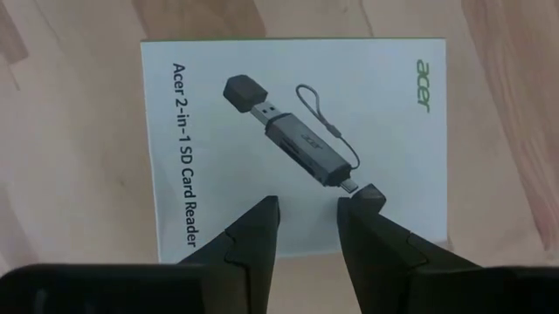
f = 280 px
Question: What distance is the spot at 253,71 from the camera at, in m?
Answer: I'd estimate 0.094 m.

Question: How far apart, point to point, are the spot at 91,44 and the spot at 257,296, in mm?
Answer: Looks like 89 mm.

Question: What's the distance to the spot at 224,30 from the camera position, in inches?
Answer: About 3.7 in from the camera.

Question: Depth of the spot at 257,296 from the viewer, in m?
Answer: Looks like 0.069 m.

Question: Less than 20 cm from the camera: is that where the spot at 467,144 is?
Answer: yes

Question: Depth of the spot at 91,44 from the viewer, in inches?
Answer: Estimated at 3.4 in.

